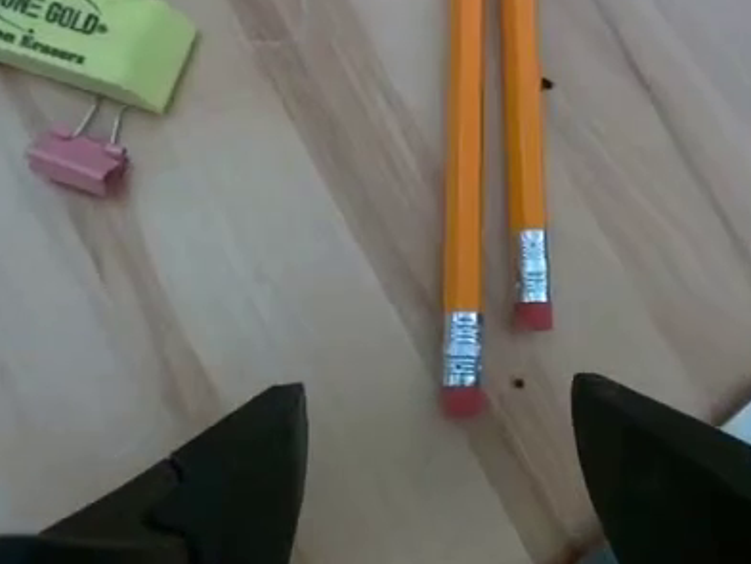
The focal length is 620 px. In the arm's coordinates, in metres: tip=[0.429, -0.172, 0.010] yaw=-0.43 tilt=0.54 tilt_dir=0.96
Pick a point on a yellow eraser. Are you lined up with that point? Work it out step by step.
Yellow eraser: pixel (50, 23)
Going straight down, the gripper lands at: (432, 396)
Gap right in the picture ≈ -0.071 m
Gap up in the picture ≈ 0.068 m
Picture right, in the arm's axes = (cos(yaw), sin(yaw)) = (cos(-0.43), sin(-0.43)) = (0.909, -0.417)
Picture up, in the arm's axes = (-sin(yaw), cos(yaw)) = (0.417, 0.909)
Move = gap right · picture right + gap up · picture up = -0.071 · (0.909, -0.417) + 0.068 · (0.417, 0.909) = (-0.036, 0.091) m
New position = tip + move = (0.429, -0.172) + (-0.036, 0.091) = (0.393, -0.081) m
Distance to move = √((-0.036)² + 0.091²) = 0.098 m
Lined up (within 0.02 m)? 0.098 ≥ 0.02, so no
